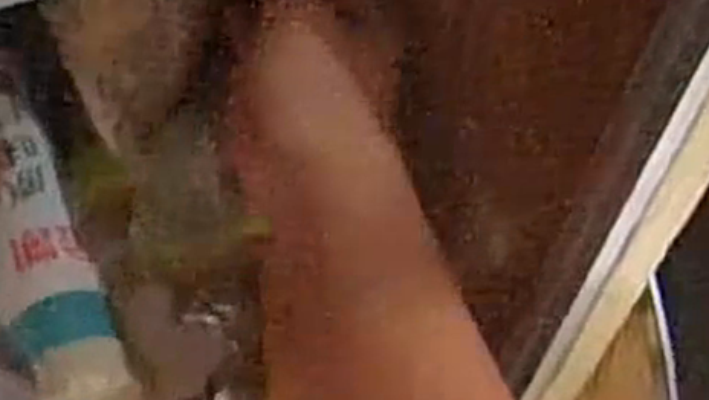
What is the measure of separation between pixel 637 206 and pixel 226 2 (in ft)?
0.59

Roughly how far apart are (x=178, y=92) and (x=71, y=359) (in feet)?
0.39

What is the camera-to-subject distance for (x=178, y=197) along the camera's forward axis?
468mm

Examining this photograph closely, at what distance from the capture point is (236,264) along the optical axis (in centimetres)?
45.6

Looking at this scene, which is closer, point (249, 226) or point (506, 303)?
point (506, 303)

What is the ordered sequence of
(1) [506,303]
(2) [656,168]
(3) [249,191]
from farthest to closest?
(3) [249,191], (1) [506,303], (2) [656,168]

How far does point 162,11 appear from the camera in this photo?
1.484ft

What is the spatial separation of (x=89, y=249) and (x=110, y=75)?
7.8cm

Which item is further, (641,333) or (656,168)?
(641,333)

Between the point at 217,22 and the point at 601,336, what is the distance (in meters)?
0.19

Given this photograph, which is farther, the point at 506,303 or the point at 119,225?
the point at 119,225

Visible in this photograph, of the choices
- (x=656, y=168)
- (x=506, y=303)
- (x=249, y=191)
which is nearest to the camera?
(x=656, y=168)

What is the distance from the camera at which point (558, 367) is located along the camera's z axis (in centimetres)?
43.7

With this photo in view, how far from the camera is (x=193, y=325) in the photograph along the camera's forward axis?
0.47 metres

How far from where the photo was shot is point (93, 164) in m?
0.49

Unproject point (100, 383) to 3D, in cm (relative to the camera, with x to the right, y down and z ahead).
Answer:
(-10.4, 7.6, 46.3)

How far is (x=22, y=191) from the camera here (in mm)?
502

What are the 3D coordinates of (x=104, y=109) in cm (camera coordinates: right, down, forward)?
(-10.7, -3.9, 48.0)

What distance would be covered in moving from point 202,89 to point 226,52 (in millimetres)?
20

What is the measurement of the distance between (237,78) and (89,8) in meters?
0.08

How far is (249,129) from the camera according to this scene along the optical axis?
0.45 meters

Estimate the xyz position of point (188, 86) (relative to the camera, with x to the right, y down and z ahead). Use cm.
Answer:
(-6.7, -4.6, 45.7)

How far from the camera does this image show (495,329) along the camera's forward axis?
0.41 metres
